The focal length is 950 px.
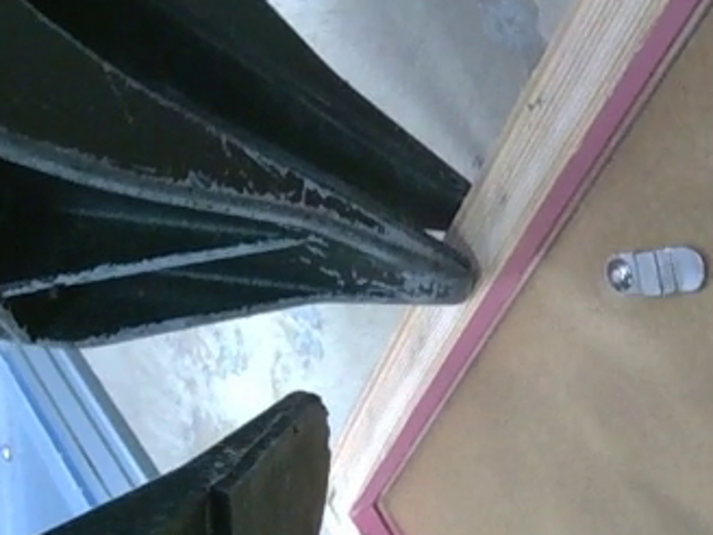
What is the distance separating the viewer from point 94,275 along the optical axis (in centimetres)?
16.2

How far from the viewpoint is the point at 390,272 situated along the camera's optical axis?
173 mm

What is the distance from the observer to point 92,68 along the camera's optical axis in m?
0.132

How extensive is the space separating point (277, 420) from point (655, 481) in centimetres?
7.8

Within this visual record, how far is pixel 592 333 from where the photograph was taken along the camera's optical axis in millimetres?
172

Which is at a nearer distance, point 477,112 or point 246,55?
point 246,55

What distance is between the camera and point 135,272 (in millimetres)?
164

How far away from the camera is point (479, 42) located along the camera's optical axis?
19.7 centimetres

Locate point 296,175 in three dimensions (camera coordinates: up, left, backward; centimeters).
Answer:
(1.4, 0.9, -15.4)

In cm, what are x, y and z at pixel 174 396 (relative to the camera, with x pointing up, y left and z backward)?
(-5.1, 6.8, -38.5)

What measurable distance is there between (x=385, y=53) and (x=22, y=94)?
0.116 meters

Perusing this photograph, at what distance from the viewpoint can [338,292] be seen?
0.183m

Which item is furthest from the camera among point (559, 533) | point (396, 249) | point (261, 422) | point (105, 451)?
point (105, 451)

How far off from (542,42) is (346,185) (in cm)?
5.2

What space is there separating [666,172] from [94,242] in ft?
0.305

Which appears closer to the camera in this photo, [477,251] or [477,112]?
[477,251]

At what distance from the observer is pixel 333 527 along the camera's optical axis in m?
0.253
